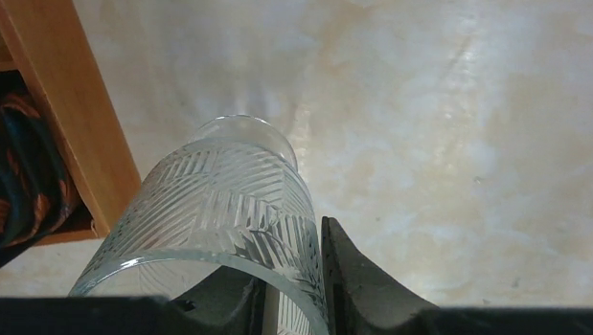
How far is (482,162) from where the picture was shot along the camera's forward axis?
0.238 meters

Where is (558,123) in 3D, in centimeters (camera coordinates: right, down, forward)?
(14.5, -2.4, 22.5)

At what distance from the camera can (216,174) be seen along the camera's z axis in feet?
0.391

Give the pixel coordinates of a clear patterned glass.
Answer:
(223, 201)

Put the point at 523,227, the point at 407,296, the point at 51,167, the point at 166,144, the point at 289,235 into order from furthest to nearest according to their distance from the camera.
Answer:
the point at 523,227
the point at 166,144
the point at 51,167
the point at 289,235
the point at 407,296

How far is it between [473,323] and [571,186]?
263 millimetres

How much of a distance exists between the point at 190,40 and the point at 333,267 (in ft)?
0.492

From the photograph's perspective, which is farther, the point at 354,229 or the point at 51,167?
the point at 354,229

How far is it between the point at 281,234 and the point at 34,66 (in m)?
0.130

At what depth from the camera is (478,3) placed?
7.63 inches

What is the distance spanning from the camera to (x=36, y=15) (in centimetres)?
17.0

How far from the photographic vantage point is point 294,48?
205 mm

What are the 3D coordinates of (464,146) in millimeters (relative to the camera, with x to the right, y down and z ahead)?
(95, -12, 233)

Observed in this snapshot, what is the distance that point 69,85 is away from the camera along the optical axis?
7.36 inches

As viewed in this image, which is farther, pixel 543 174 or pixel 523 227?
pixel 523 227

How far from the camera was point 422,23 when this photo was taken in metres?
0.199

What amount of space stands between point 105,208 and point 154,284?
10.1cm

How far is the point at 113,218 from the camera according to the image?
0.210 m
